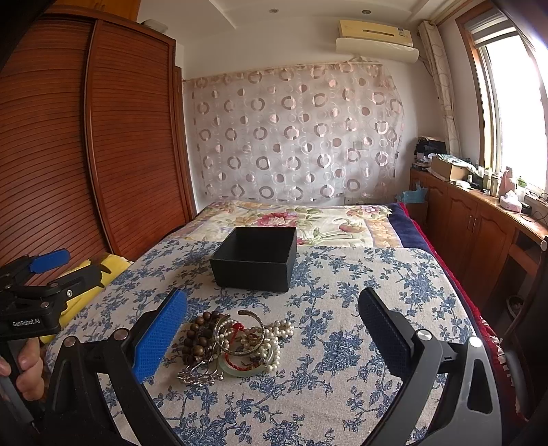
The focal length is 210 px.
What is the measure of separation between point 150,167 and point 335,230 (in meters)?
1.15

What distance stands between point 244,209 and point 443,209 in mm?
1615

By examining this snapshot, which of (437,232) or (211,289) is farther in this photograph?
(437,232)

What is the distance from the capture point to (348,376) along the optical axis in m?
0.18

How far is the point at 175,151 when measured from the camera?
4.181 feet

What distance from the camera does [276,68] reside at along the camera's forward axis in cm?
170.9

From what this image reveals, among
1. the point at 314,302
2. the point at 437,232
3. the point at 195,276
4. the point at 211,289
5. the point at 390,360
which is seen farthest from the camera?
the point at 437,232

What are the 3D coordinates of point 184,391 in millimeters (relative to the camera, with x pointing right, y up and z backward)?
(-102, -182, -174)

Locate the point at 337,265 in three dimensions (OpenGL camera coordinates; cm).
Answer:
(12.0, -6.4, -37.9)

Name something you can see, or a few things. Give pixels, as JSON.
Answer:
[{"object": "black box", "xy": [255, 259]}]

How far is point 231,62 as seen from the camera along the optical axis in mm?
1743

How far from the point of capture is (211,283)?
0.36m

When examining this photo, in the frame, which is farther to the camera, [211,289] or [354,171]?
[354,171]

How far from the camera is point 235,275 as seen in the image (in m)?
0.33

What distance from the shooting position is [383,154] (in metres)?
1.85

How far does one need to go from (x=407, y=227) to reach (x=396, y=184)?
110.0cm

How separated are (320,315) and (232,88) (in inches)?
92.33

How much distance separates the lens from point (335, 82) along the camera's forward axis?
1.66m
